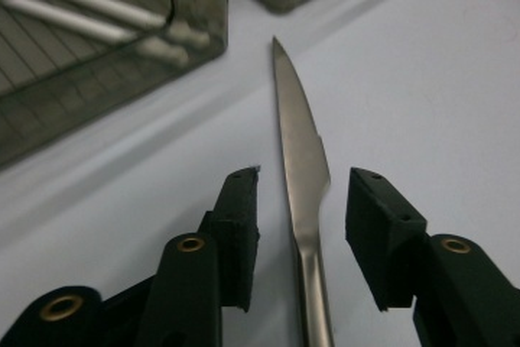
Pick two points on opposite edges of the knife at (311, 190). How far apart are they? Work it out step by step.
Real size ≈ 1.8 cm
Opposite edges: (288, 193), (327, 188)
Apparent size = √((327 - 288)² + (193 - 188)²) = 39 px
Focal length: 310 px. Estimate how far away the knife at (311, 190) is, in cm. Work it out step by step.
Depth = focal length × real size / apparent size = 310 × 1.8 / 39 = 14.3 cm
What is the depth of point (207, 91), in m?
0.165
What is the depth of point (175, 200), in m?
0.134
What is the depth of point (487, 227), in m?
0.145
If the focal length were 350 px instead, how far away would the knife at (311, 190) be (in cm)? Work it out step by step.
Depth = focal length × real size / apparent size = 350 × 1.8 / 39 = 16.2 cm
